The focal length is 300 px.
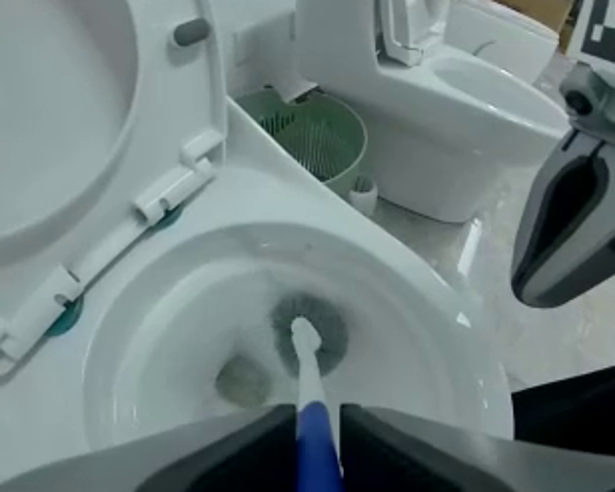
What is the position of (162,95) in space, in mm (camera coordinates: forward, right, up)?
(239, -128, 135)

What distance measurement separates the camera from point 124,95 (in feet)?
0.704

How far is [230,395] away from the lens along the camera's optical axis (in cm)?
41.9

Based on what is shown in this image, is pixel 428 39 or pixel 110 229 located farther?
pixel 428 39

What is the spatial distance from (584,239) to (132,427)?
0.393 meters

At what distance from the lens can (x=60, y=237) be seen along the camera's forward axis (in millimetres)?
209

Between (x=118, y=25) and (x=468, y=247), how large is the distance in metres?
0.909

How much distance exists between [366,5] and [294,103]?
0.286 m

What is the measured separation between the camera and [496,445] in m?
0.062

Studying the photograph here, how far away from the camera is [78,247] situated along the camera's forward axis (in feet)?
0.750

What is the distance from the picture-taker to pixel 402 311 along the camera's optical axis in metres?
0.308

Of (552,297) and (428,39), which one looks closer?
(552,297)

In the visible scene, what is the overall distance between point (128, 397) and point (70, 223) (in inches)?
7.23

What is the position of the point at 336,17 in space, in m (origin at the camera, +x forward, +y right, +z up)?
(0.557, 0.060, 0.487)

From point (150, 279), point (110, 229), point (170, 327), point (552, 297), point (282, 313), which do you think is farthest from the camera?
point (282, 313)

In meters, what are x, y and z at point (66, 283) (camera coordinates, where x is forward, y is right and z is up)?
(0.217, -0.206, -0.030)

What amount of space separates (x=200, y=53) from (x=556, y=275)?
327mm

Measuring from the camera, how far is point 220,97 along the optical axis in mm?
286

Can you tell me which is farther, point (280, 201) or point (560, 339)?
point (560, 339)

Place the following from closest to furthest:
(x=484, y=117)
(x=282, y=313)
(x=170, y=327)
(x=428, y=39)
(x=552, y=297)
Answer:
(x=552, y=297), (x=170, y=327), (x=282, y=313), (x=484, y=117), (x=428, y=39)

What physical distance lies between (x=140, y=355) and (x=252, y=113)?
0.607m

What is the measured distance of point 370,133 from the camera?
75.3 cm

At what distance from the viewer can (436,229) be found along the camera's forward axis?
0.857 m
